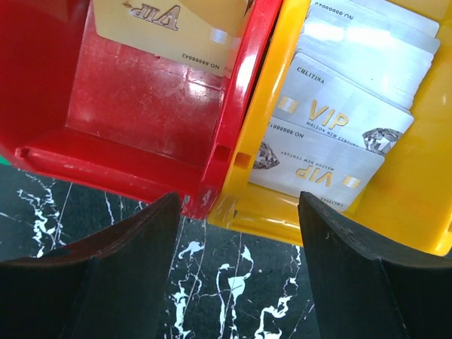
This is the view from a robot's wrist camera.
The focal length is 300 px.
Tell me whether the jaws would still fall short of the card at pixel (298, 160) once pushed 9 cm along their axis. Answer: No
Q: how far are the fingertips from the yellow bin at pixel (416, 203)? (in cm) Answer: Approx. 10.3 cm
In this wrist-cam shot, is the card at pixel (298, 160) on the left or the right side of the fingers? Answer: Right
